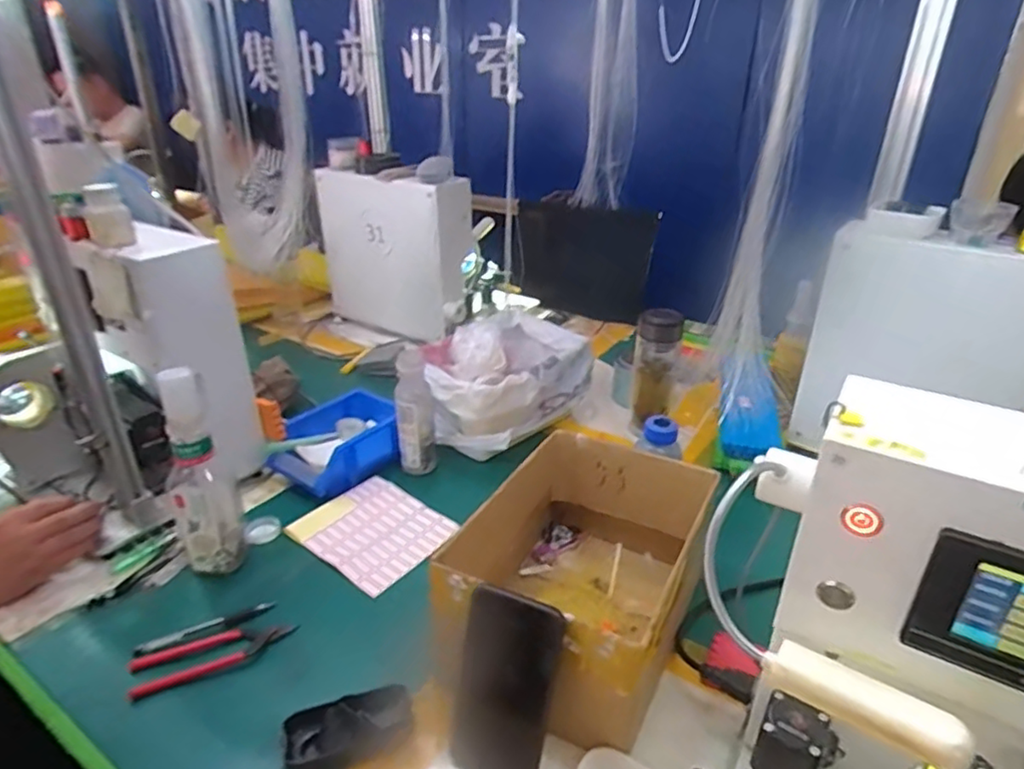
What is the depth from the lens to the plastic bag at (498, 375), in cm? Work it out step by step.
Edge pixels: (423, 372), (591, 372)
Physical size parallel to the image plane: about 27.8 cm
Size in the image = 591 - 423 = 168 px
Focal length: about 620 px
Distance = focal length * physical size / size in the image = 620 * 27.8 / 168 = 102.6 cm
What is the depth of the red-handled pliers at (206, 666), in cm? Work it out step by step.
Edge pixels: (128, 700), (298, 626)
Physical size parallel to the image plane: about 18.2 cm
Size in the image = sqrt((298 - 128)^2 + (700 - 626)^2) = 185 px
Distance = focal length * physical size / size in the image = 620 * 18.2 / 185 = 61.0 cm
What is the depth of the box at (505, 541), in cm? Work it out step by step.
Edge pixels: (642, 451), (551, 733)
Physical size parallel to the image plane: about 29.6 cm
Size in the image = sqrt((642 - 551)^2 + (733 - 451)^2) = 296 px
Distance = focal length * physical size / size in the image = 620 * 29.6 / 296 = 62.0 cm
